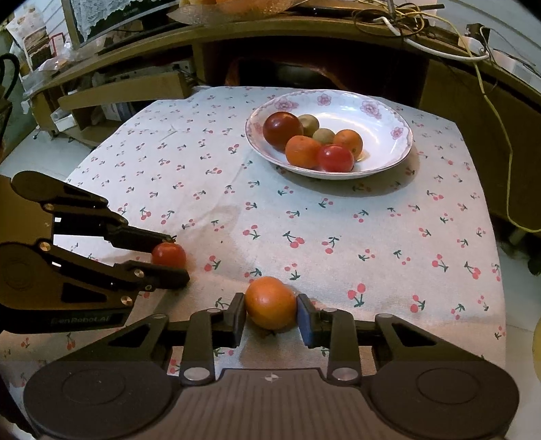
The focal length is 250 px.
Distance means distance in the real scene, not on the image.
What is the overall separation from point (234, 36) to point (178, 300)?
1.361 ft

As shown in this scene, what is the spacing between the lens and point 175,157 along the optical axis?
0.998 feet

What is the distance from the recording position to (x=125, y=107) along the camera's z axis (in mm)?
664

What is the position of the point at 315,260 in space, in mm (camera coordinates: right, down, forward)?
(35, 30, 190)

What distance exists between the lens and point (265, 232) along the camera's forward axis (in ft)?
0.698

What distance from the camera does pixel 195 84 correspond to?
1.513ft

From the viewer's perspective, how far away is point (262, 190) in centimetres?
24.8

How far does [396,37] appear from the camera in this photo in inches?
10.07

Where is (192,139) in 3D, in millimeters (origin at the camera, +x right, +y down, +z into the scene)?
(-107, -112, 326)

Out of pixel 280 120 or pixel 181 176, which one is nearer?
pixel 280 120

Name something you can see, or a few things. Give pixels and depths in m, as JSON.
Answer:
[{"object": "cherry-print cloth", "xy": [339, 236], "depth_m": 0.200}, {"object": "red tomato", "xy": [168, 254], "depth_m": 0.178}, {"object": "white floral plate", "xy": [390, 110], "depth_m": 0.267}]

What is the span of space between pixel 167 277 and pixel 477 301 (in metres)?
0.239

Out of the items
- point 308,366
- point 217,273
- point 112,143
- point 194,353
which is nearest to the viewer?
point 194,353

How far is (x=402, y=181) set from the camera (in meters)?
0.236

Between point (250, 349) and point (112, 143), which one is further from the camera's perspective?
point (112, 143)

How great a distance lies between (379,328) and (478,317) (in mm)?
139

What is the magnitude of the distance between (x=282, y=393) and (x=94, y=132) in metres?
1.033

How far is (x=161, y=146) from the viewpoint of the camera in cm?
32.6
